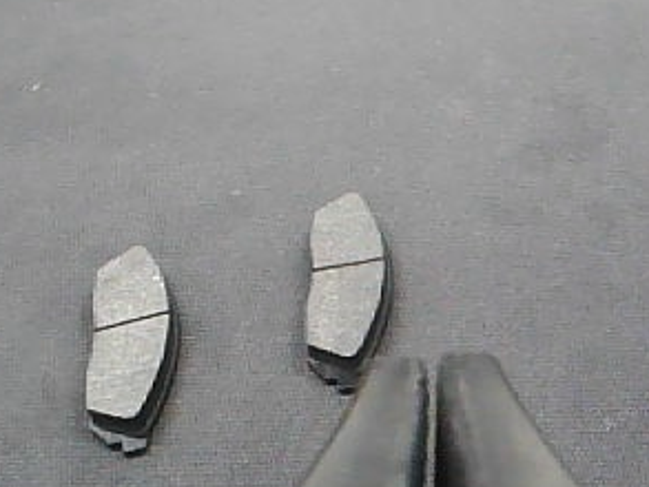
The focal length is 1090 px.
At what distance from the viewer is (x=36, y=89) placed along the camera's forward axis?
0.667m

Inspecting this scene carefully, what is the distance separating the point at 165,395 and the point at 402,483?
1.263 ft

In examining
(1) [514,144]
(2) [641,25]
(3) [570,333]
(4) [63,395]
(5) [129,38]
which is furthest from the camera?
(5) [129,38]

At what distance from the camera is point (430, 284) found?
1.593 ft

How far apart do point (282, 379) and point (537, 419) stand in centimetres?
10.7

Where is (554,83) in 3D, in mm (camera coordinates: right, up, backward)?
(123, 86, -578)

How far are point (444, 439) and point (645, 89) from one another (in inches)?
19.22

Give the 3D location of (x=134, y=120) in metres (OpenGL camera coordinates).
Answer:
(-0.106, 0.069, -0.625)

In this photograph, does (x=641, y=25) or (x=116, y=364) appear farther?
(x=641, y=25)

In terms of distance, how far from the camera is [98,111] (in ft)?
2.096

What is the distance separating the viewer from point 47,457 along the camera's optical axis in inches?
18.08

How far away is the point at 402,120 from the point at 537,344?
0.174m

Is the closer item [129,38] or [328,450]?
[328,450]

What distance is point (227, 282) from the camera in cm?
51.3

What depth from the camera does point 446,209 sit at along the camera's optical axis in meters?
0.520

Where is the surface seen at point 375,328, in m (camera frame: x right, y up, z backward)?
(0.021, -0.036, -0.463)

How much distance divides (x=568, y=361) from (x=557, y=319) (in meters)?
0.023

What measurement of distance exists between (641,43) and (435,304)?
0.219 meters

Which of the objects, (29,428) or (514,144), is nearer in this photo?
(29,428)

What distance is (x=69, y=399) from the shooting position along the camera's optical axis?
0.480m

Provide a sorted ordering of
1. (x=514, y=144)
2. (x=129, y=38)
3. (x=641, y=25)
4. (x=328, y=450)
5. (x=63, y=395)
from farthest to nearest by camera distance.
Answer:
(x=129, y=38), (x=641, y=25), (x=514, y=144), (x=63, y=395), (x=328, y=450)

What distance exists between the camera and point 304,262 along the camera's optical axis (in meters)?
0.513

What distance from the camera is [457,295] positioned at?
1.565ft
